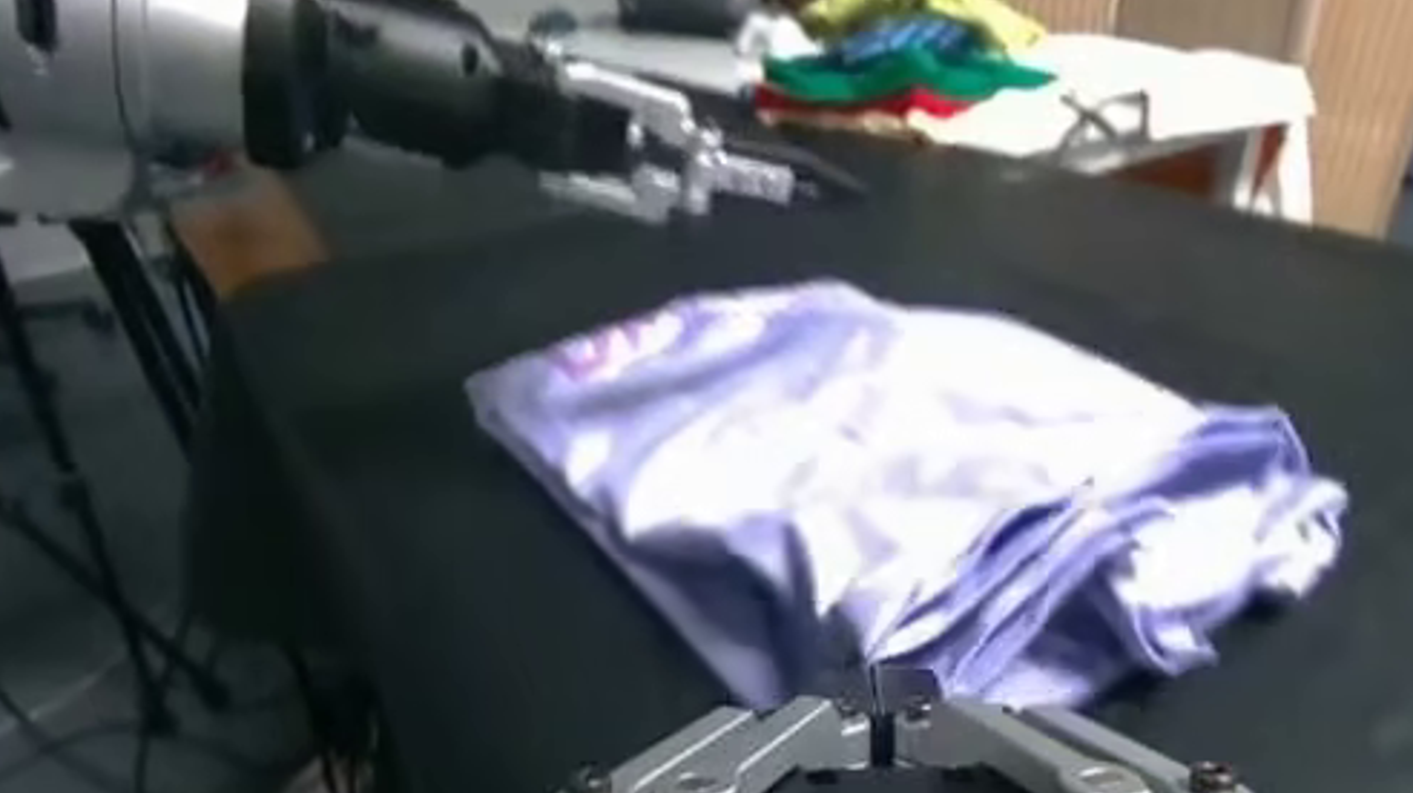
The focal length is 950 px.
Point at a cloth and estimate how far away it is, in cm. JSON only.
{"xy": [871, 481], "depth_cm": 27.9}
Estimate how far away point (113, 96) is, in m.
0.239
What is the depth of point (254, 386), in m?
0.440
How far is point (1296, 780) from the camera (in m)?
0.238
